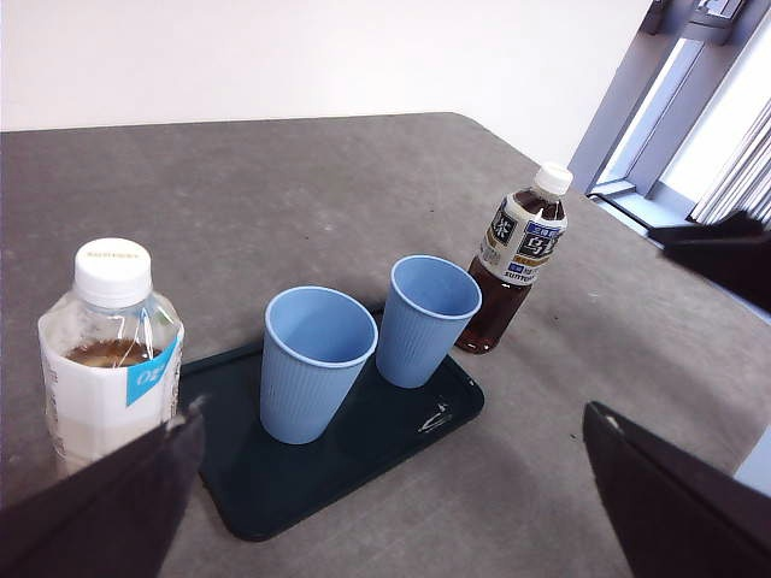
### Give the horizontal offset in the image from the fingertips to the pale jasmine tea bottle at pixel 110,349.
129 mm left

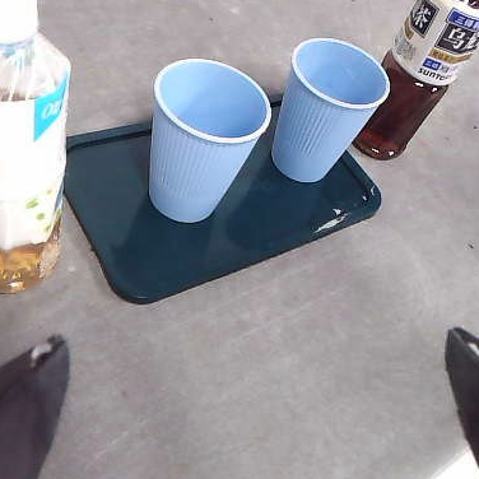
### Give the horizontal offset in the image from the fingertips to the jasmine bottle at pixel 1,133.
123 mm left

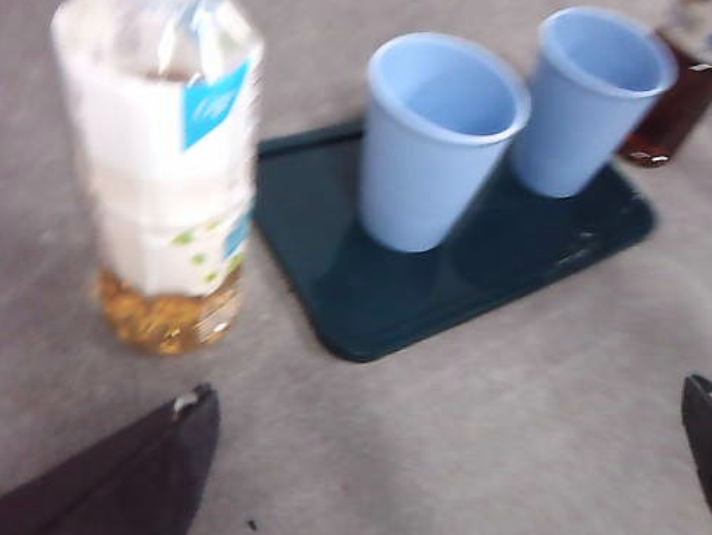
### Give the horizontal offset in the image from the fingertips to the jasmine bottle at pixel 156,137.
97 mm left

